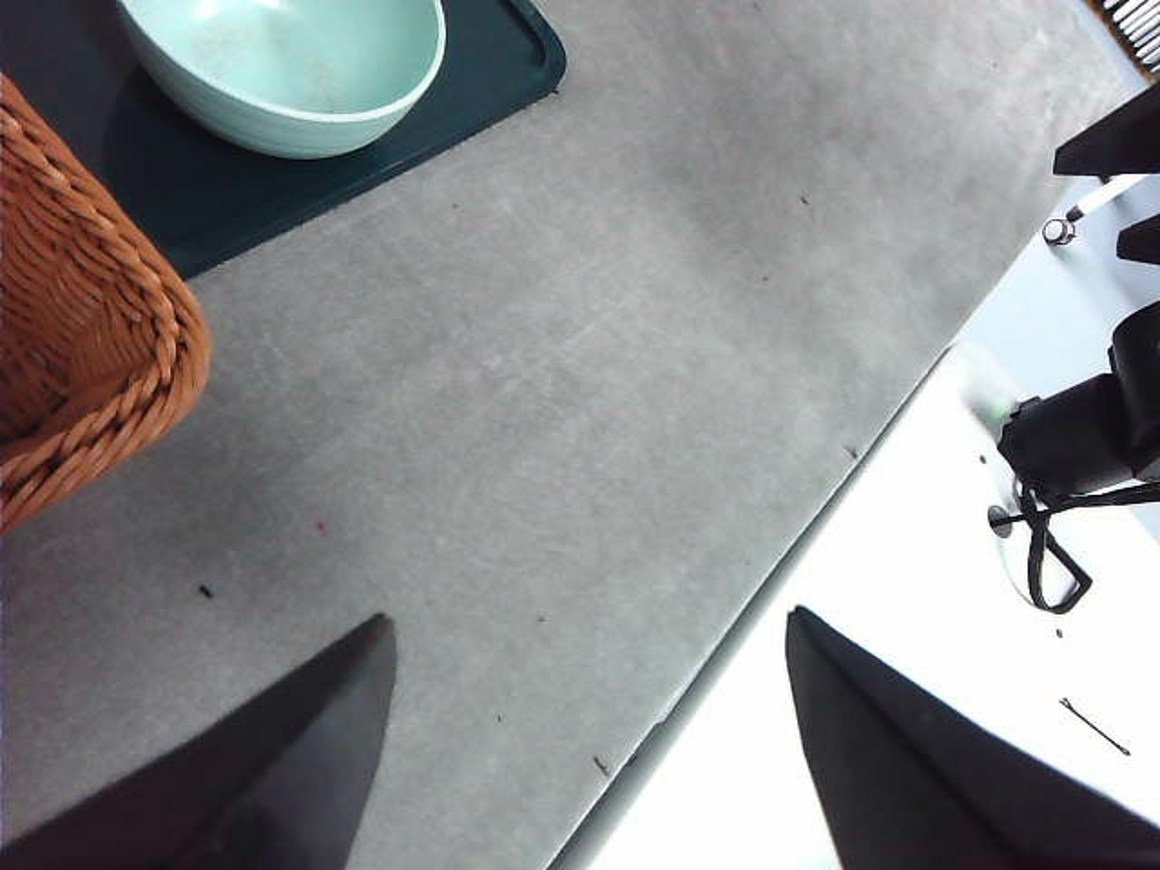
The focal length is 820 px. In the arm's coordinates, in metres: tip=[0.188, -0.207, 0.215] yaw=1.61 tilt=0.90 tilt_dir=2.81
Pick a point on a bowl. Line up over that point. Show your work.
Bowl: at (292, 75)
Spot straight below the gripper: (364, 756)
Offset right in the image ≈ -0.066 m
Offset up in the image ≈ 0.273 m
Image right, in the arm's axes = (cos(yaw), sin(yaw)) = (cos(1.61), sin(1.61)) = (-0.039, 0.999)
Image up, in the arm's axes = (-sin(yaw), cos(yaw)) = (-0.999, -0.039)
Move = offset right × image right + offset up × image up = -0.066 × (-0.039, 0.999) + 0.273 × (-0.999, -0.039) = (-0.270, -0.077) m
Goal = tip + move = (0.188, -0.207) + (-0.270, -0.077) = (-0.082, -0.284) m
Length of the move = √((-0.270)² + (-0.077)²) = 0.281 m
Already lined up (within 0.02 m)? 0.281 ≥ 0.02, so no
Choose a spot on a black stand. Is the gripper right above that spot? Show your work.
Black stand: at (1070, 437)
Spot straight below the gripper: (364, 756)
Offset right in the image ≈ 0.362 m
Offset up in the image ≈ 0.175 m
Image right, in the arm's axes = (cos(yaw), sin(yaw)) = (cos(1.61), sin(1.61)) = (-0.039, 0.999)
Image up, in the arm's axes = (-sin(yaw), cos(yaw)) = (-0.999, -0.039)
Move = offset right × image right + offset up × image up = 0.362 × (-0.039, 0.999) + 0.175 × (-0.999, -0.039) = (-0.189, 0.355) m
Goal = tip + move = (0.188, -0.207) + (-0.189, 0.355) = (-0.001, 0.148) m
Length of the move = √((-0.189)² + 0.355²) = 0.402 m
Lined up (within 0.02 m)? 0.402 ≥ 0.02, so no
